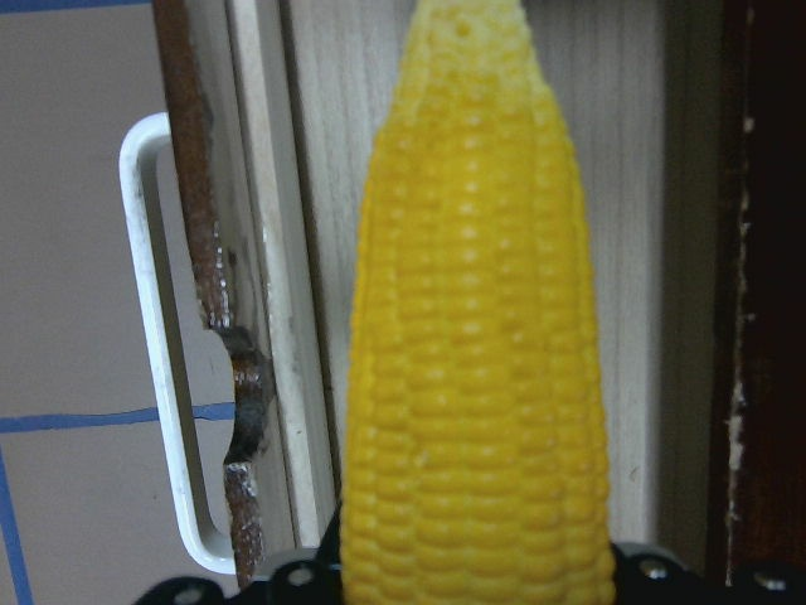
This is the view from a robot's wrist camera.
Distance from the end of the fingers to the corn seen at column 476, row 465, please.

6.3 centimeters, roughly.

